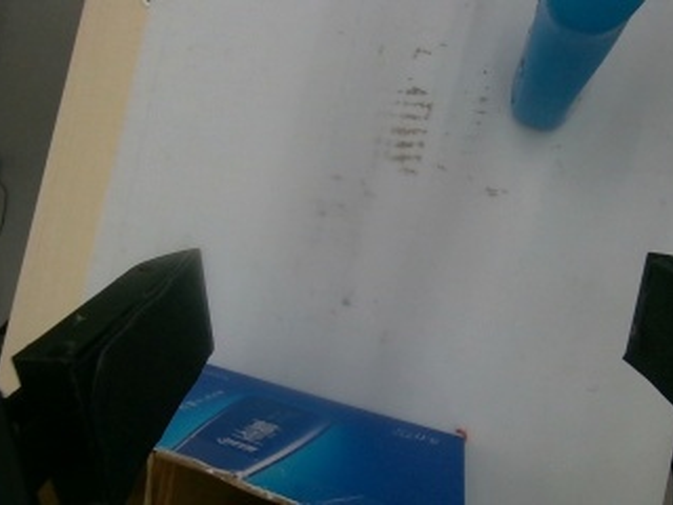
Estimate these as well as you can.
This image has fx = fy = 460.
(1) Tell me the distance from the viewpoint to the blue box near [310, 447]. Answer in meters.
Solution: about 0.270 meters
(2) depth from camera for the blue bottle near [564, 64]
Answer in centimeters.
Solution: about 23.8 centimeters
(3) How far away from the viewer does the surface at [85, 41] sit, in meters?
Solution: about 0.469 meters
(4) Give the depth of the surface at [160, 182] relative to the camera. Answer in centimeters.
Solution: about 42.1 centimeters
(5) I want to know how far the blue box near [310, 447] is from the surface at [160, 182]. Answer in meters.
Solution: about 0.273 meters
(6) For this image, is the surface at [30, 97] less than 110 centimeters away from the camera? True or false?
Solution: false
